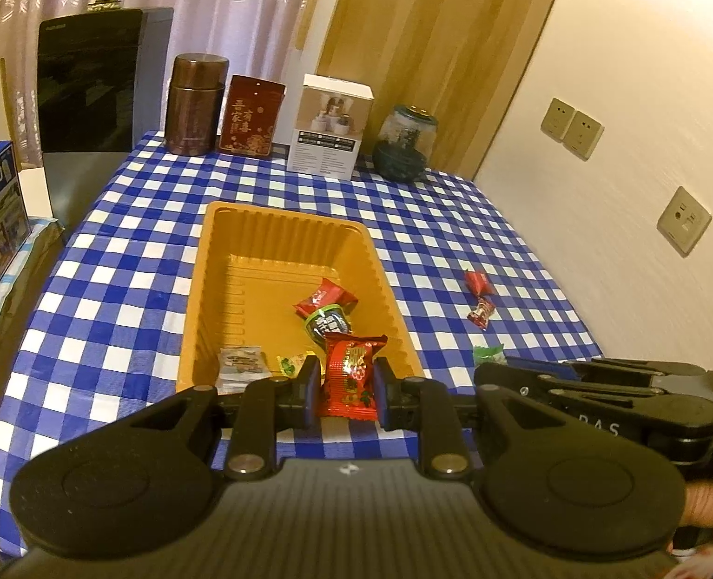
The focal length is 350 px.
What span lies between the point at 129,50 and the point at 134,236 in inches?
20.56

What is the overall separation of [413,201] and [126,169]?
0.565 metres

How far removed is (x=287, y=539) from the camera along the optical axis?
42 mm

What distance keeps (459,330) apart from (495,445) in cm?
40.2

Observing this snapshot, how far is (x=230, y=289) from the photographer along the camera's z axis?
1.284 ft

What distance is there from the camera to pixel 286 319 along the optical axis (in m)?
0.389

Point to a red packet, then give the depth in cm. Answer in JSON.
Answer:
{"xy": [351, 374], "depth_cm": 14.8}

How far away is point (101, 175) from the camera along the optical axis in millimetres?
697

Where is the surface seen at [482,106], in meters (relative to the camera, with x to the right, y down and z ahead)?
(0.325, -0.462, 0.754)

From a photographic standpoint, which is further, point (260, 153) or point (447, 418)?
point (260, 153)

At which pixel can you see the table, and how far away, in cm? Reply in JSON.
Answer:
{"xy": [125, 246], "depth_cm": 37.5}

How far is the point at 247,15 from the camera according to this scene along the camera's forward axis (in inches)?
40.84

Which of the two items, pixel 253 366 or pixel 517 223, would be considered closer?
pixel 253 366

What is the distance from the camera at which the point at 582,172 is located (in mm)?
576

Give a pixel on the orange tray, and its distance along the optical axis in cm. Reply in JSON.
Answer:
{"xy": [283, 232], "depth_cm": 43.6}

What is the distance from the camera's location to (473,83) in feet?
2.308

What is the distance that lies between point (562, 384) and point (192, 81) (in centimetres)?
67.2

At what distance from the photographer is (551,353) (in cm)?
48.2

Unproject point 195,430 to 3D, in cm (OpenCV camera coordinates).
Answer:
(-3.7, 3.3, 7.1)

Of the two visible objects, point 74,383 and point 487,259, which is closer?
point 74,383
